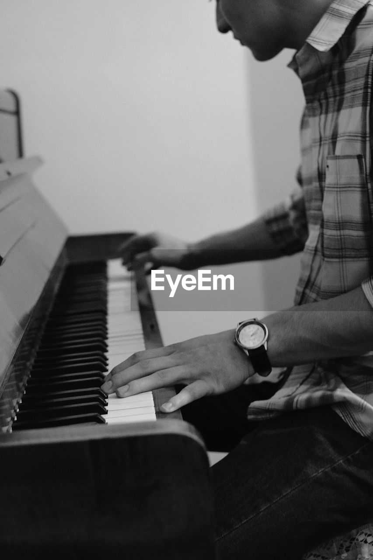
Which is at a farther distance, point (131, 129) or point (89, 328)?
point (131, 129)

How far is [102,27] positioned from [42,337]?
112cm

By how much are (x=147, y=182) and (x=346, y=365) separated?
1085 millimetres

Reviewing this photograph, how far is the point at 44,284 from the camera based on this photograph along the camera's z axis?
1.03m

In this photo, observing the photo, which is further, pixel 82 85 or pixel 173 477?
pixel 82 85

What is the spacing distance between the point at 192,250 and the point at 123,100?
1.84 feet

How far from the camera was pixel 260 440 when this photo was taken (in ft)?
2.93

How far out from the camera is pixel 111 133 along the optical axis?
182 cm

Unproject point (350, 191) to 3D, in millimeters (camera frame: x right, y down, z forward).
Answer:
(260, -140, 926)

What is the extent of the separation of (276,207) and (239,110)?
0.56 meters

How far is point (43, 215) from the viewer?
1399 millimetres

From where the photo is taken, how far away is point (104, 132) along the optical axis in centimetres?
181

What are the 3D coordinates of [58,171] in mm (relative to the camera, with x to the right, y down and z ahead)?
(-396, -335, 1815)

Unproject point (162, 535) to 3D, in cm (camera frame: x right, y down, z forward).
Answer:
(-2, 23, 52)

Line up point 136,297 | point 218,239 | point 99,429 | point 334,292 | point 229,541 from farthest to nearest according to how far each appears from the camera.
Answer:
point 218,239 > point 136,297 > point 334,292 > point 229,541 > point 99,429

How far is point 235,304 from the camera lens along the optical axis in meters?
2.03

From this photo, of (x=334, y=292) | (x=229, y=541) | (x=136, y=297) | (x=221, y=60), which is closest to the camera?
(x=229, y=541)

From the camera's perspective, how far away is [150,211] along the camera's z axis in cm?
189

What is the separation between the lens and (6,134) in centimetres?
157

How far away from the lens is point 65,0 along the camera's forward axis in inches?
67.5

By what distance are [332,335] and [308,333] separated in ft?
0.12

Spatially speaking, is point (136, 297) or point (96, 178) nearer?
point (136, 297)

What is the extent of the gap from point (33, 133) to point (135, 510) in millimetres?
1481
